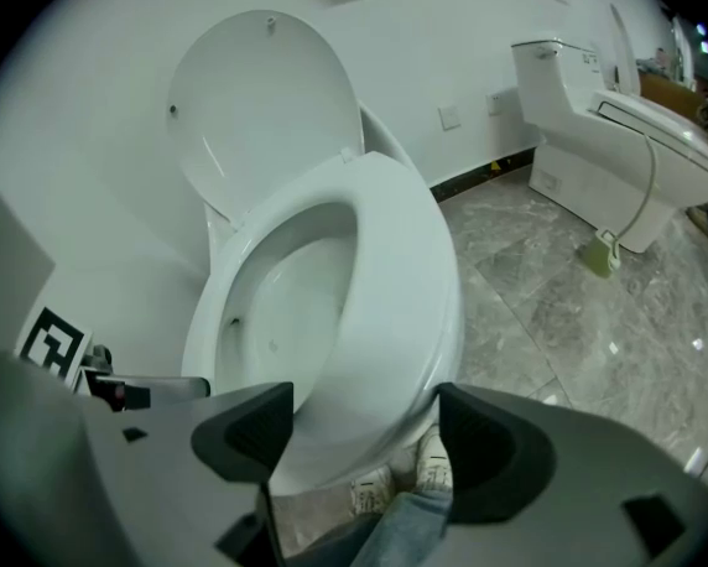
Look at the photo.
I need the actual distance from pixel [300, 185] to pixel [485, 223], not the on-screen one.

Roughly 0.69 m.

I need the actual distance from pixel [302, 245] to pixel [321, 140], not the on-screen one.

Roughly 0.20 m.

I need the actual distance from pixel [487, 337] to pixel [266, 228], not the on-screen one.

Roughly 0.57 m.

